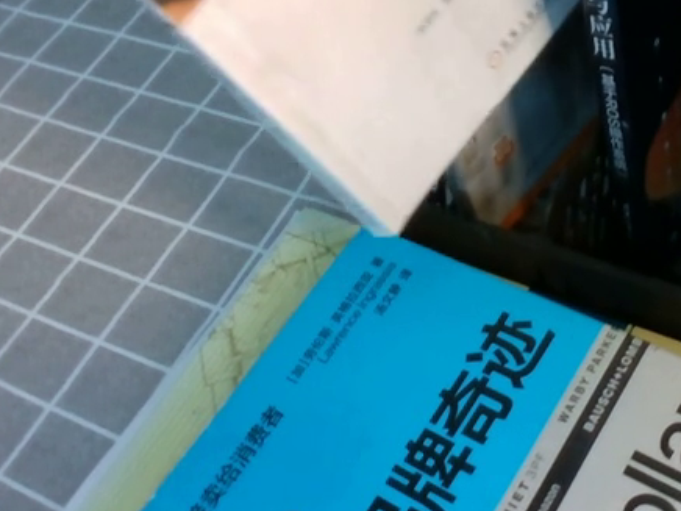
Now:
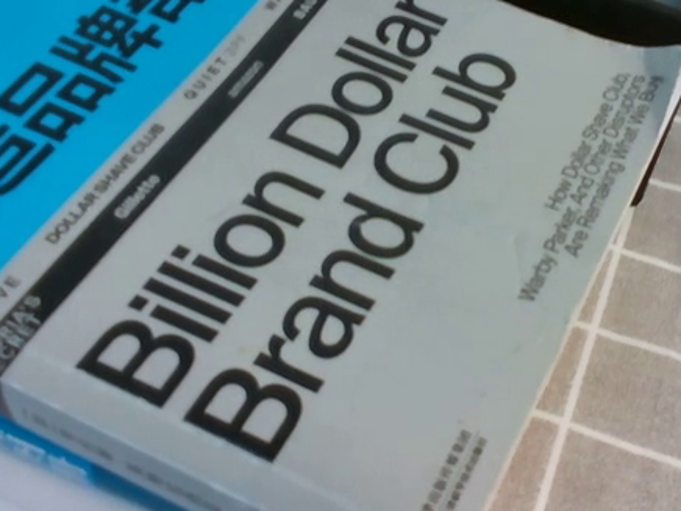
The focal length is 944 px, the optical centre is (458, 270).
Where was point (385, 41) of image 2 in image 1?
[669, 454]
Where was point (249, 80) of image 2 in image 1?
[548, 507]
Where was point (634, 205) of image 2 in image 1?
out of view
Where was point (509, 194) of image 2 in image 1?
out of view
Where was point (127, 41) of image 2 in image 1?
[446, 467]
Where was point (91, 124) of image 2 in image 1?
out of view
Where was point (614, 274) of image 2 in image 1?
out of view
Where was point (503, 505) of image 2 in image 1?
out of view
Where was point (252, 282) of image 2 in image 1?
out of view
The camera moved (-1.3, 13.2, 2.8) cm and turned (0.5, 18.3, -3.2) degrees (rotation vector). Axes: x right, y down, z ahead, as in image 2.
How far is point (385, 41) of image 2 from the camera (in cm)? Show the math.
Same point in image 1: (669, 454)
Lens distortion: small
Without the rotation = (669, 454) rotated by (-0.5, -18.3, 3.2) degrees = (353, 462)
Parallax in y = 462 − 41 = 421 px
Pixels from centre = 462 − 270 = 192 px
Depth = (focal length × move down − pixels from centre × move ahead) ÷ parallax = (944 × 13.2 − 192 × 2.8) ÷ 421 = (12460.8 − 537.6) ÷ 421 = 11923.2 ÷ 421 = 28.3 cm
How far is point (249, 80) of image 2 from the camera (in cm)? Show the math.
Same point in image 1: (548, 507)
Lens distortion: small
Without the rotation = (548, 507) rotated by (-0.5, -18.3, 3.2) degrees = (228, 518)
Parallax in y = 518 − 80 = 438 px
Pixels from centre = 518 − 270 = 248 px
Depth = (focal length × move down − pixels from centre × move ahead) ÷ parallax = (944 × 13.2 − 248 × 2.8) ÷ 438 = (12460.8 − 694.4) ÷ 438 = 11766.4 ÷ 438 = 26.9 cm
